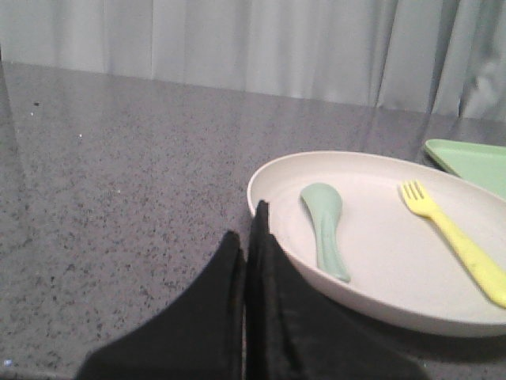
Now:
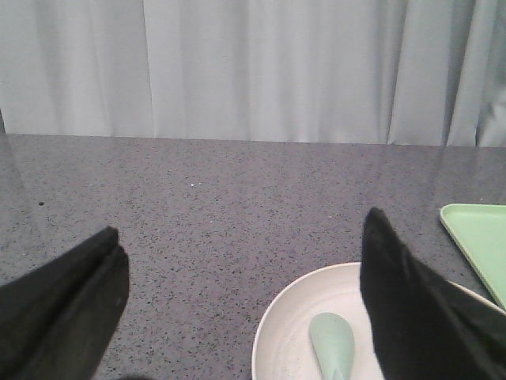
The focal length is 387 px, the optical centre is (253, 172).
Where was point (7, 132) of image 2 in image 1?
[4, 59]
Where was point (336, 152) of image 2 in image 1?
[328, 106]
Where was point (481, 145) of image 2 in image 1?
[464, 116]
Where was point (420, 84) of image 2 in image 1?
[411, 48]
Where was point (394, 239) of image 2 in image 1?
on the gripper
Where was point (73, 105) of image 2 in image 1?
[73, 38]
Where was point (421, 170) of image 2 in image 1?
[407, 124]
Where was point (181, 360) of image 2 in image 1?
[175, 204]
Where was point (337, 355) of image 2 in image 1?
[327, 206]
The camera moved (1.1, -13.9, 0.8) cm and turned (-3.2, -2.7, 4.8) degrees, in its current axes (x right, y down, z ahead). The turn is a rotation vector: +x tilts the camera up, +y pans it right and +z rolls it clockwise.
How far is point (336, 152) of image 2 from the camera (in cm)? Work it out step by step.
Match in image 1: (328, 106)
Lens distortion: small
With the camera's turn undone = (328, 106) rotated by (3.2, 2.7, -4.8) degrees = (341, 76)
Parallax in y = 76 - 152 = -76 px
Pixels from centre = 76 - 172 = -96 px
Depth = (focal length * move down - pixels from centre * move ahead) / parallax = (387 * (-13.9) - (-96) * 0.8) / (-76) = (-5379.3 - (-76.8)) / (-76) = -5302.5 / (-76) = 69.8 cm
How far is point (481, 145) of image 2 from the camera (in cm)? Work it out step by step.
Match in image 1: (464, 116)
Lens distortion: small
With the camera's turn undone = (464, 116) rotated by (3.2, 2.7, -4.8) degrees = (484, 73)
Parallax in y = 73 - 145 = -72 px
Pixels from centre = 73 - 172 = -99 px
Depth = (focal length * move down - pixels from centre * move ahead) / parallax = (387 * (-13.9) - (-99) * 0.8) / (-72) = (-5379.3 - (-79.2)) / (-72) = -5300.1 / (-72) = 73.6 cm
